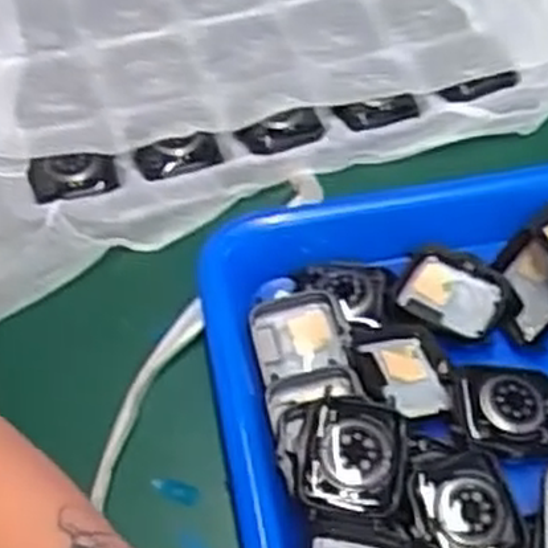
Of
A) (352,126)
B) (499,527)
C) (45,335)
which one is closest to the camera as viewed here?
(499,527)

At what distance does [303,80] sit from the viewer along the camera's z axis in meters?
0.500

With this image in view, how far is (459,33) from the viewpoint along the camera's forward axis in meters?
0.520

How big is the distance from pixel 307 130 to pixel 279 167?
0.085 feet

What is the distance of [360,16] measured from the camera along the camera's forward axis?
1.791ft

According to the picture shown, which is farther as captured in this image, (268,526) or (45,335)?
(45,335)

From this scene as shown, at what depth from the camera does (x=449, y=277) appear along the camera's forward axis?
416 mm

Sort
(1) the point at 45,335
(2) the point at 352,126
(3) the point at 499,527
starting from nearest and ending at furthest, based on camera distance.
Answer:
(3) the point at 499,527 < (2) the point at 352,126 < (1) the point at 45,335

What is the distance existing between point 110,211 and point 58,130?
61mm

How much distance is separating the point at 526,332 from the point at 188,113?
195 mm

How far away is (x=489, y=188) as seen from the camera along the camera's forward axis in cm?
43.1

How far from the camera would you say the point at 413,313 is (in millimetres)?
405

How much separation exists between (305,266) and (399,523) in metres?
0.129

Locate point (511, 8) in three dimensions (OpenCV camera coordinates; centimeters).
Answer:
(12.3, -13.7, 52.4)

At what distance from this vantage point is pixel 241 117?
1.592 ft

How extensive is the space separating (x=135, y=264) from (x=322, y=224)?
0.312ft

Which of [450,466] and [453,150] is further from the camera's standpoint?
[453,150]

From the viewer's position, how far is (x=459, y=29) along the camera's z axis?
522 millimetres

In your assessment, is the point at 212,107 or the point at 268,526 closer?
the point at 268,526

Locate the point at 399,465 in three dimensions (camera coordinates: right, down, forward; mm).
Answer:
(44, 67, 348)

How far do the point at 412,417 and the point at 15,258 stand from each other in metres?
0.187

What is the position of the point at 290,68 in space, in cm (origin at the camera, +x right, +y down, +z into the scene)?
(0.9, -10.3, 51.3)

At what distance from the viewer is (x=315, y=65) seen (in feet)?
1.696
